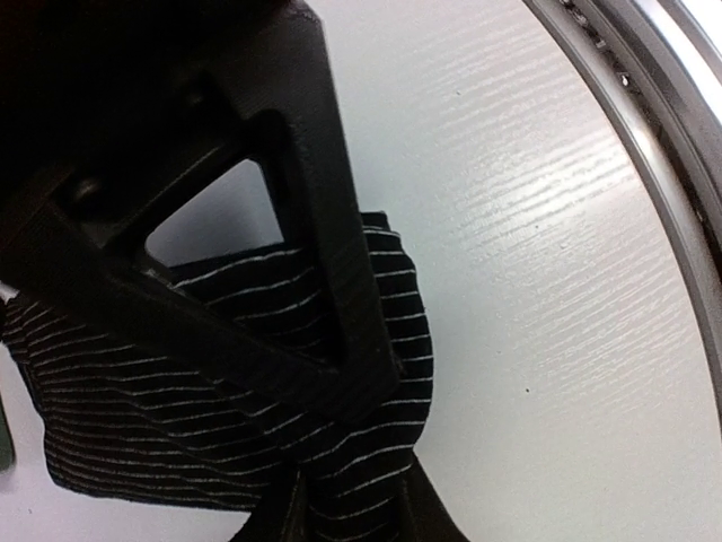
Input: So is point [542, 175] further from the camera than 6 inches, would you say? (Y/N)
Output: N.
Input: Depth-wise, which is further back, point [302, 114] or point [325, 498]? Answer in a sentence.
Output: Point [325, 498] is further.
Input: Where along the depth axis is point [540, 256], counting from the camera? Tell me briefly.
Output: Around 3.8 inches.
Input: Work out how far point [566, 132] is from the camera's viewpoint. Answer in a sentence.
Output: It's roughly 3.7 inches from the lens.
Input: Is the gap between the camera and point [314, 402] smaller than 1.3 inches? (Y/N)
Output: N.
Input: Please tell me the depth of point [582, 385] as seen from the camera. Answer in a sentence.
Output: It's about 3.5 inches away.
